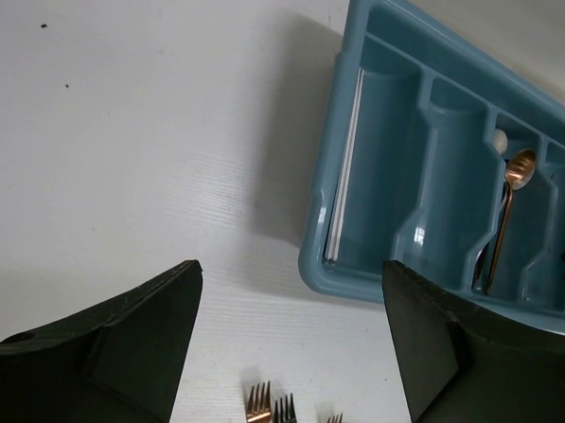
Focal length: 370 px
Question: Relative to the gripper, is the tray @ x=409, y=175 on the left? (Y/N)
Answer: N

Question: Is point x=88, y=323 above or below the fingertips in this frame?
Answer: Below

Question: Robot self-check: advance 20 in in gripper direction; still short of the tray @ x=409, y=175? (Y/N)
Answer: N

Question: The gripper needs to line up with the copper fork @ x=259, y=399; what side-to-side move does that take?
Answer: Left: 1.6 in

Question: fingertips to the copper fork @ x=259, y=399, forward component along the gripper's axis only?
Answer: 0.9 in

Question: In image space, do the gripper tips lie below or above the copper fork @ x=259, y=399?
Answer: Above

